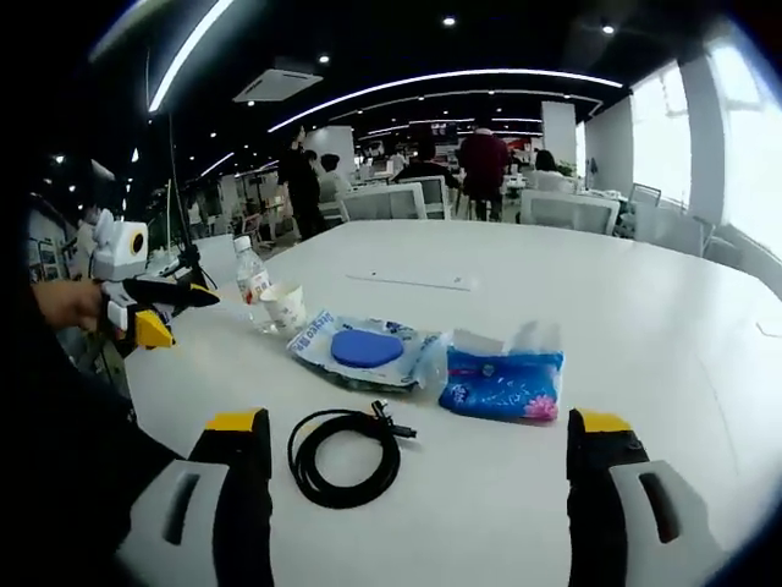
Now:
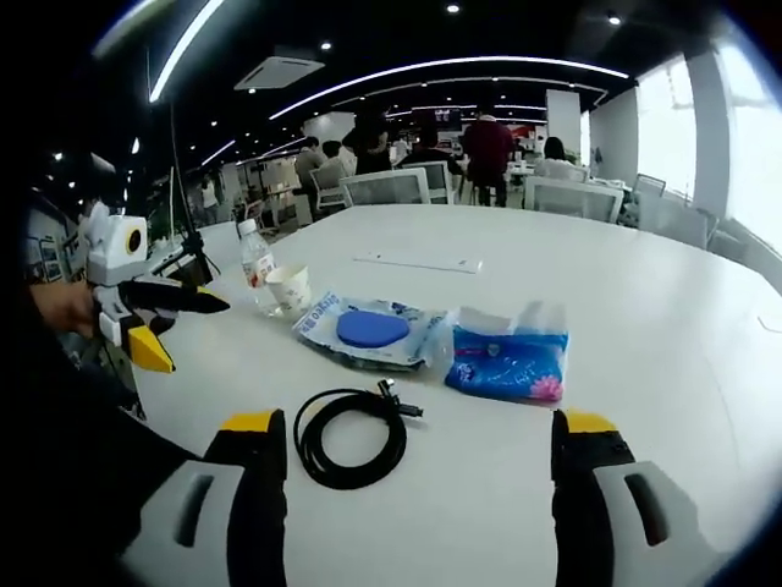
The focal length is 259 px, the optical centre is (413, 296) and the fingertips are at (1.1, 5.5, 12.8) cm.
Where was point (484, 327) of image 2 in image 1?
[478, 348]
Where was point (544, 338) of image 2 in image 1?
[539, 357]
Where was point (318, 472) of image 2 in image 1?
[312, 492]
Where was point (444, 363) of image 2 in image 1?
[437, 384]
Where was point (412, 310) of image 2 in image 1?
[406, 329]
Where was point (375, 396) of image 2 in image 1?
[369, 417]
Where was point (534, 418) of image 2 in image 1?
[528, 437]
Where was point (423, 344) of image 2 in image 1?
[416, 365]
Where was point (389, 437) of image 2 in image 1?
[382, 458]
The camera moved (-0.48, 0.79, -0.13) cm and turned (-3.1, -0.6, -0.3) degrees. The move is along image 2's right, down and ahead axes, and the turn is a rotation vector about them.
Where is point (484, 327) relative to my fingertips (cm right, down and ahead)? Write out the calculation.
Match in image 1: (478, 348)
Lens distortion: small
With the camera's turn undone = (478, 348) rotated by (3.1, 0.6, 0.3) degrees = (480, 334)
Parallax in y = 334 − 327 = 7 px, too small to triangulate
Depth by eye ≈ 26.4 cm
Right of the camera ≈ 7.5 cm
Down from the camera ≈ 3.2 cm
Offset = (right, down, depth) − fingertips = (7.5, 3.2, 26.4) − (1.1, 5.5, 12.8) = (6.4, -2.3, 13.6) cm
Is that point where the fingertips would close? no
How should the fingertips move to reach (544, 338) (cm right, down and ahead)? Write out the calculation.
Match in image 1: (539, 357)
Lens distortion: small
With the camera's turn undone = (539, 357) rotated by (3.1, 0.6, 0.3) degrees = (541, 343)
Parallax in y = 343 − 338 = 5 px, too small to triangulate
Depth by eye ≈ 25.4 cm
Right of the camera ≈ 14.3 cm
Down from the camera ≈ 4.5 cm
Offset = (right, down, depth) − fingertips = (14.3, 4.5, 25.4) − (1.1, 5.5, 12.8) = (13.2, -1.0, 12.6) cm
Is that point where the fingertips would close? no
